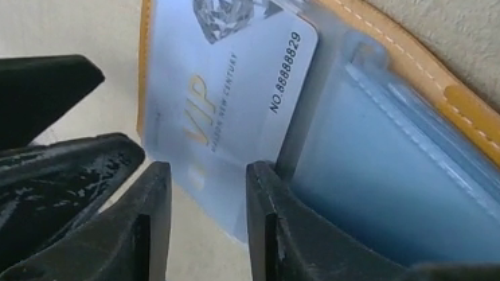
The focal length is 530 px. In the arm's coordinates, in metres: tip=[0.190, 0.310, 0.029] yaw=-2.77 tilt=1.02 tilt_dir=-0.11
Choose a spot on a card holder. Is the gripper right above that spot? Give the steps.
Card holder: at (385, 170)
Spot straight below the gripper: (237, 162)
Error right in the picture ≈ 0.050 m
Error up in the picture ≈ 0.024 m
Picture right, in the arm's axes = (cos(yaw), sin(yaw)) = (cos(-2.77), sin(-2.77)) = (-0.932, -0.363)
Picture up, in the arm's axes = (-sin(yaw), cos(yaw)) = (0.363, -0.932)
Move = error right · picture right + error up · picture up = 0.050 · (-0.932, -0.363) + 0.024 · (0.363, -0.932) = (-0.038, -0.041) m
Target = tip + move = (0.190, 0.310) + (-0.038, -0.041) = (0.152, 0.269) m
Distance to move = √((-0.038)² + (-0.041)²) = 0.056 m
Lined up (within 0.02 m)? 0.056 ≥ 0.02, so no
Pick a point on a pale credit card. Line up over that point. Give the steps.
Pale credit card: at (233, 46)
Spot straight below the gripper: (237, 162)
Error right in the picture ≈ 0.000 m
Error up in the picture ≈ 0.035 m
Picture right, in the arm's axes = (cos(yaw), sin(yaw)) = (cos(-2.77), sin(-2.77)) = (-0.932, -0.363)
Picture up, in the arm's axes = (-sin(yaw), cos(yaw)) = (0.363, -0.932)
Move = error right · picture right + error up · picture up = 0.000 · (-0.932, -0.363) + 0.035 · (0.363, -0.932) = (0.013, -0.033) m
Target = tip + move = (0.190, 0.310) + (0.013, -0.033) = (0.203, 0.277) m
Distance to move = √(0.013² + (-0.033)²) = 0.035 m
Lined up before the move (within 0.02 m)? 0.035 ≥ 0.02, so no
